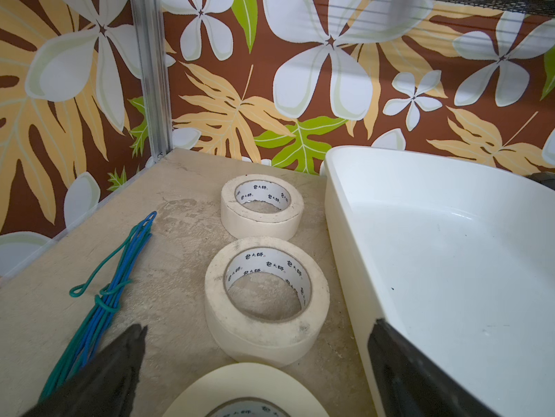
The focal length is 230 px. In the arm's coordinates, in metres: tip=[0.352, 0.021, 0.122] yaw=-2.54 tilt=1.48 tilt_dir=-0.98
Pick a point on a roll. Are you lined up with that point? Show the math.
Roll: pixel (245, 378)
Going straight down, the gripper lands: below the picture
Gap right in the picture ~ -0.002 m
Gap up in the picture ~ 0.018 m
Picture right, in the arm's axes = (cos(yaw), sin(yaw)) = (cos(-2.54), sin(-2.54)) = (-0.824, -0.566)
Picture up, in the arm's axes = (-sin(yaw), cos(yaw)) = (0.566, -0.824)
Move = gap right * picture right + gap up * picture up = -0.002 * (-0.824, -0.566) + 0.018 * (0.566, -0.824) = (0.012, -0.014) m
Target = tip + move = (0.352, 0.021) + (0.012, -0.014) = (0.364, 0.007) m
Distance to move = sqrt(0.012**2 + (-0.014)**2) = 0.018 m
Lined up (within 0.02 m)? 0.018 < 0.02, so yes
